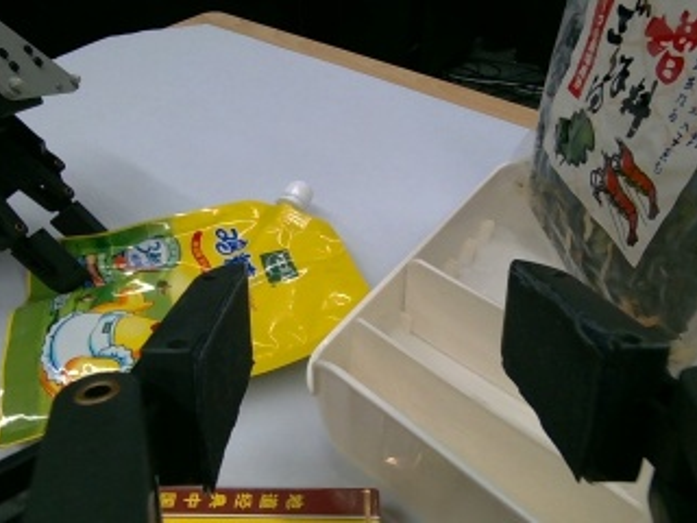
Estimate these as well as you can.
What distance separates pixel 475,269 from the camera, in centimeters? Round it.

32 cm.

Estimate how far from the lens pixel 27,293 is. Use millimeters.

305 mm.

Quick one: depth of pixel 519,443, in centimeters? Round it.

18 cm.

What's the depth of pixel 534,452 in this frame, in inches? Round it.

7 in.

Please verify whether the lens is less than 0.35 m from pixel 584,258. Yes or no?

Yes.

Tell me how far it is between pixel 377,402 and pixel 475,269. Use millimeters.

182 mm.

